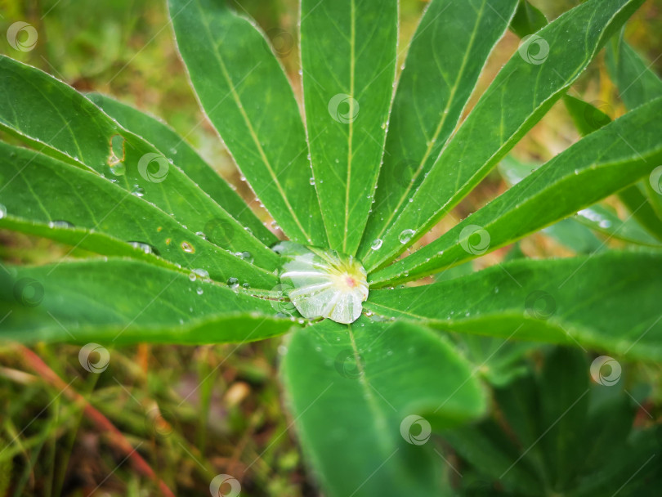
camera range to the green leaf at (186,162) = 101 millimetres
